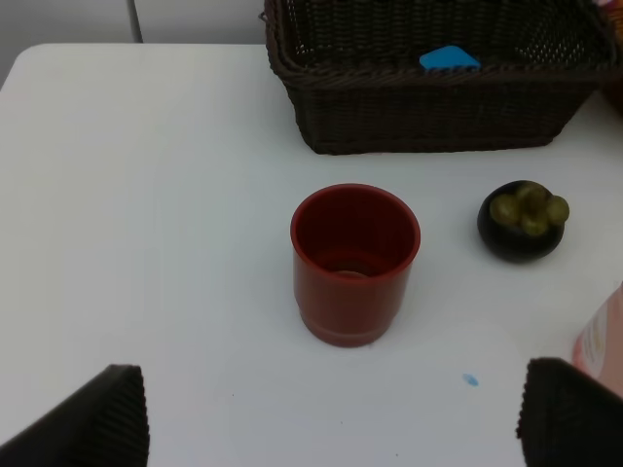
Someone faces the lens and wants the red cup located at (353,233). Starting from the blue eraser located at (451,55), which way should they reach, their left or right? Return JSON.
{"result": "right"}
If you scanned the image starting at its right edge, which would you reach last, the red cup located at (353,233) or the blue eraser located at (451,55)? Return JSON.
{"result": "the red cup"}
